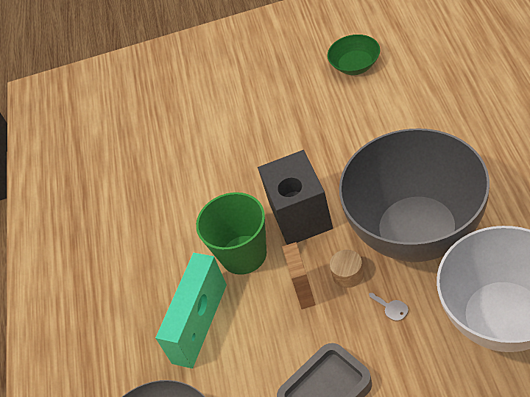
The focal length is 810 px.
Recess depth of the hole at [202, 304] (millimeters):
7 mm
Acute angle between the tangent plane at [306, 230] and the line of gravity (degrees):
0°
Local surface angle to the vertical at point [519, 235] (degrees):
9°
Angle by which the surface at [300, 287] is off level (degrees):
90°
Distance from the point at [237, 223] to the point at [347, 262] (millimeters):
157 mm
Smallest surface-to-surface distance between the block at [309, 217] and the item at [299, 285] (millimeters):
49 mm
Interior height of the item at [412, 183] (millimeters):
86 mm
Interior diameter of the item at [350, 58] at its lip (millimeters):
74 mm
